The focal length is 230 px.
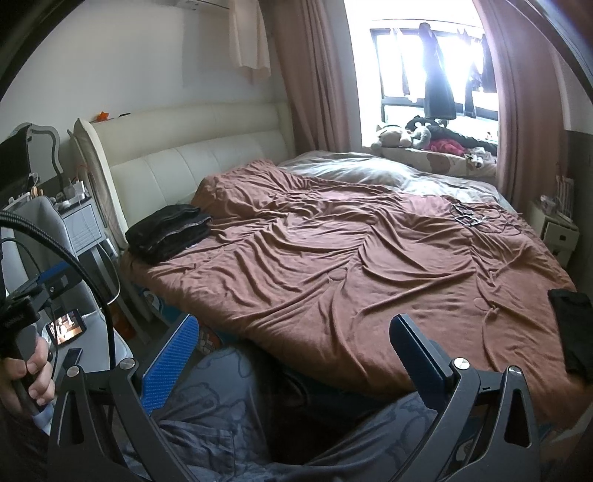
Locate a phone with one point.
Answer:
(67, 328)

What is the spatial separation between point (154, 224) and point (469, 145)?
200.6 cm

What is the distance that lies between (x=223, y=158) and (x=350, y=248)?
1074 mm

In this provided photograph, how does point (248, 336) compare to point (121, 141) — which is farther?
point (121, 141)

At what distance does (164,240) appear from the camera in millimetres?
638

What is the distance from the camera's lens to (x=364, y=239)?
62.5cm

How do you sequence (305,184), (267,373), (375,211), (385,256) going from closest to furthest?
(267,373)
(385,256)
(375,211)
(305,184)

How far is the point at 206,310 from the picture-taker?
0.452 m

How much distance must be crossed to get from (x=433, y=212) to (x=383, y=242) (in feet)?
0.873

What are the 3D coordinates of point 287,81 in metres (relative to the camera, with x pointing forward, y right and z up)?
(1.556, -0.043, 1.382)

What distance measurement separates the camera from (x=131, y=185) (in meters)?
0.855

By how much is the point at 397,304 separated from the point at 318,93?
1.688 metres

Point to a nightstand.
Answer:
(560, 234)

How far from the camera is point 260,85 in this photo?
148.8 centimetres

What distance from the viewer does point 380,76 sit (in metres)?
1.639

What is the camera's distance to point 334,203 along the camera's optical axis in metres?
0.814

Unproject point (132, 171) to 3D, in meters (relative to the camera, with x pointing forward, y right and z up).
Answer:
(0.858, -0.744, 0.365)

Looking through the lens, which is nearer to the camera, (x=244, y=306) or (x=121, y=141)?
(x=244, y=306)

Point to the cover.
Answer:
(471, 219)

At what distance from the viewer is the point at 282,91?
65.91 inches

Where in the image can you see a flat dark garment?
(571, 326)
